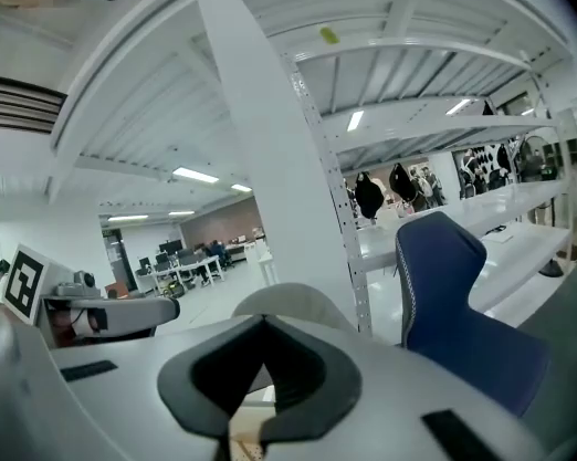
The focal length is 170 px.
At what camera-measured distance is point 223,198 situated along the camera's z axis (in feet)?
15.331

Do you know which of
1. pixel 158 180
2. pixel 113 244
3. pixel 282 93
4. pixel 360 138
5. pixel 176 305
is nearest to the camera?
pixel 176 305

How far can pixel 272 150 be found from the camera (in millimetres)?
463

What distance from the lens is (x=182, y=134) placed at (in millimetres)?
1967

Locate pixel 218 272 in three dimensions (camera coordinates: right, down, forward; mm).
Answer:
(-2024, 1226, 4471)

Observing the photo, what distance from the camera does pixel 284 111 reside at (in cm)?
44.3

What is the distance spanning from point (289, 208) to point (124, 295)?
142.31 inches

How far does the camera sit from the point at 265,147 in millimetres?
464

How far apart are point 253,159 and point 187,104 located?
6.387 feet

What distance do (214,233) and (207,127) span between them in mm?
3436

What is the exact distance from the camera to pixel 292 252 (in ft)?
1.608

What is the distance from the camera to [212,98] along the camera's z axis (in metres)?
1.575

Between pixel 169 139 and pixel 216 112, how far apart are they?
2.754 feet

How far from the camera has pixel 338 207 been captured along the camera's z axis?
1.830 feet

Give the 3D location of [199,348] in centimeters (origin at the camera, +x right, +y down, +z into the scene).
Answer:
(-3.5, 4.9, 5.3)

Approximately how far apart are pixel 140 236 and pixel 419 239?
6514 millimetres

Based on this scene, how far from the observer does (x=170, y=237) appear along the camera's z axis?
16.604 ft

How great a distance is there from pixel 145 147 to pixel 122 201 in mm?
2390

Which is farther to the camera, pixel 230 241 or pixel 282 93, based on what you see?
pixel 230 241

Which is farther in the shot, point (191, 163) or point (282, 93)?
point (191, 163)

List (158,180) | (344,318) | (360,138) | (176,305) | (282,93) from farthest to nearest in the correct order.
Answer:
(158,180), (360,138), (282,93), (344,318), (176,305)

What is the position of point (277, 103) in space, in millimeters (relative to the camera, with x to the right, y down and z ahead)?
(-23, -389, 442)

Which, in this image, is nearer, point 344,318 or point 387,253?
point 344,318
